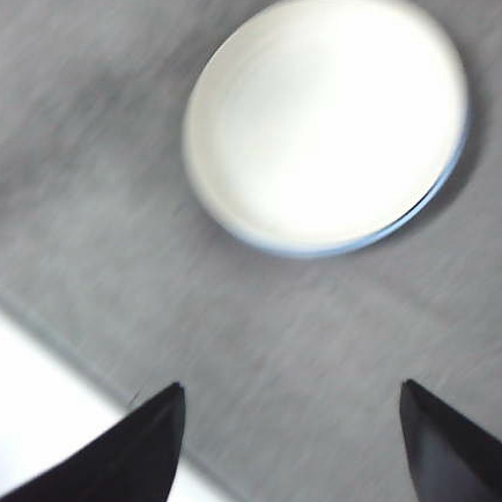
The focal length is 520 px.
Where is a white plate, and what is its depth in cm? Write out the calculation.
Location: (329, 110)
Endpoints: (184, 126), (465, 126)
Apparent size = 465 - 184 = 281 px
True size ≈ 21.8 cm
Distance from the camera = focal length × true size / apparent size = 520 × 21.8 / 281 = 40.3 cm
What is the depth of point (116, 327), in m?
0.416
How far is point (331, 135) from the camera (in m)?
0.396
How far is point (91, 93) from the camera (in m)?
0.502
